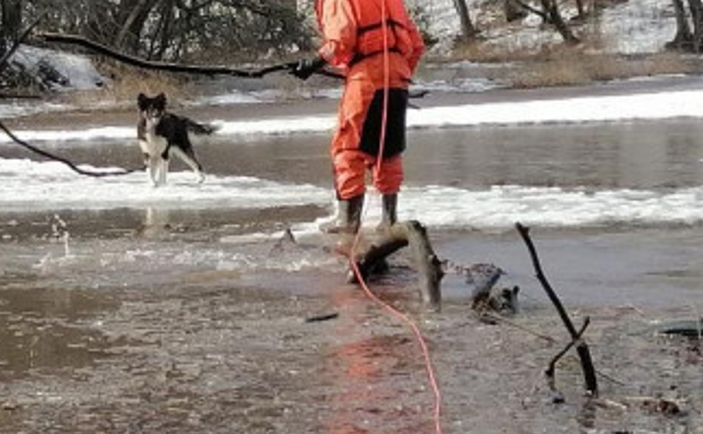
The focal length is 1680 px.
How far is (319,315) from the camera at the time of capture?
309 inches

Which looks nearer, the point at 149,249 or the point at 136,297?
the point at 136,297

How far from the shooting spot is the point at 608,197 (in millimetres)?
12541

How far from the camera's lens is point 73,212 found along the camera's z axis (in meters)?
12.9

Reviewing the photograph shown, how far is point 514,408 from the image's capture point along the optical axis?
5850 millimetres

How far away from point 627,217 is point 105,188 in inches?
198

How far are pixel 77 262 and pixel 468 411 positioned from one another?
4564mm

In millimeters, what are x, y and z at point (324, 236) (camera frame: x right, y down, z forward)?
(-172, 124, 10538)

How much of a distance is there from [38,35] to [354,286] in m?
6.17

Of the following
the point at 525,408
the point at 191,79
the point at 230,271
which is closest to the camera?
the point at 525,408

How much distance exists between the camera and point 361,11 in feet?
32.4

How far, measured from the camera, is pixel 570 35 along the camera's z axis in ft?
153

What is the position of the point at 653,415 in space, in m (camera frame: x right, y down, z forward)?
(1.03, 0.67, 5.72)

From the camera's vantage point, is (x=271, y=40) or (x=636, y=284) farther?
(x=271, y=40)

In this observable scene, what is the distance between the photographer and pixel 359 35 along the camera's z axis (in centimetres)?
989

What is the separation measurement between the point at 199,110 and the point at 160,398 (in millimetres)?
21366

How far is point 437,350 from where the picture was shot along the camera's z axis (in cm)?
696

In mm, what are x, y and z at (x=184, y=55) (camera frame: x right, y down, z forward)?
(-3729, -3605, 37423)

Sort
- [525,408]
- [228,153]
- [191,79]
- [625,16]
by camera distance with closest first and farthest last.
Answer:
[525,408] < [228,153] < [191,79] < [625,16]

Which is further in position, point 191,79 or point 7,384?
point 191,79

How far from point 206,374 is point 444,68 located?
34.0 m

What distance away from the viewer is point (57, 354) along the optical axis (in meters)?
7.03

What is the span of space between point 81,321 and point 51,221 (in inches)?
180
